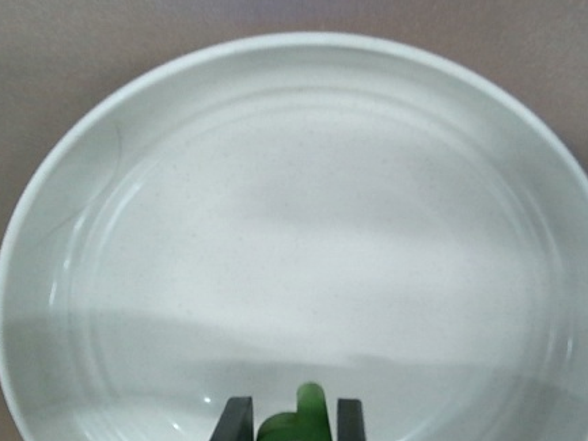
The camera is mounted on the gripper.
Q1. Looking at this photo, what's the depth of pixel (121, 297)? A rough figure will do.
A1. ~18 centimetres

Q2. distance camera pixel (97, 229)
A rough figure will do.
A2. ~17 centimetres

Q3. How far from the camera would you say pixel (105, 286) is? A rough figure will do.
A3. ~18 centimetres

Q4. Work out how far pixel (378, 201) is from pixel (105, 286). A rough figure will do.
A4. ~10 centimetres

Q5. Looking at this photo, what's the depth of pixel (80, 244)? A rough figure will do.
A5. ~17 centimetres

